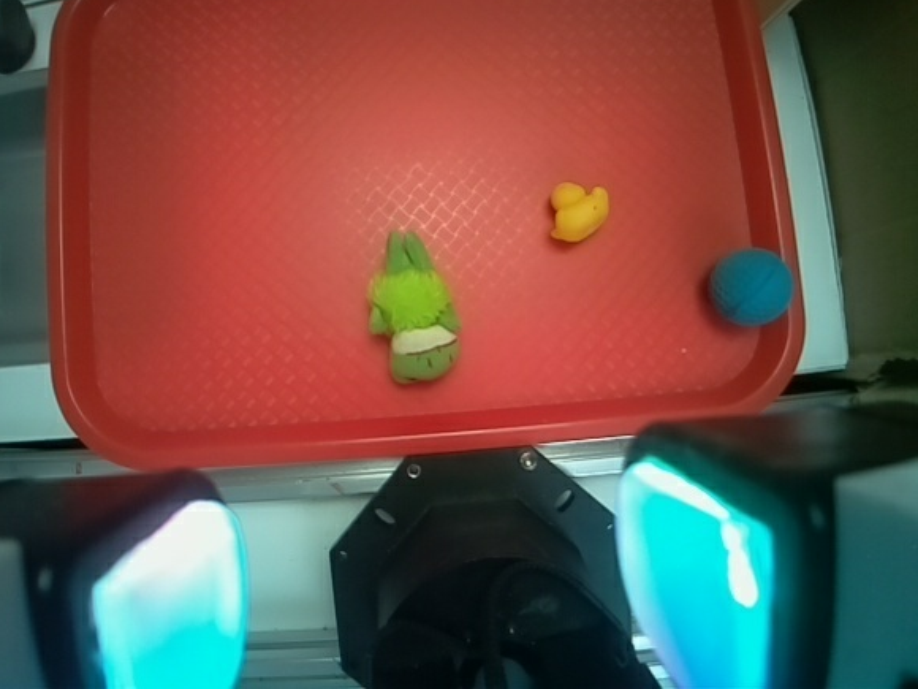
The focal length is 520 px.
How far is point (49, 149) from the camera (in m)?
0.278
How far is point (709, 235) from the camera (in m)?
0.298
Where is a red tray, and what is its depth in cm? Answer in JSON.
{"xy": [432, 87], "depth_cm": 29.9}
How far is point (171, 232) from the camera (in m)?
0.288
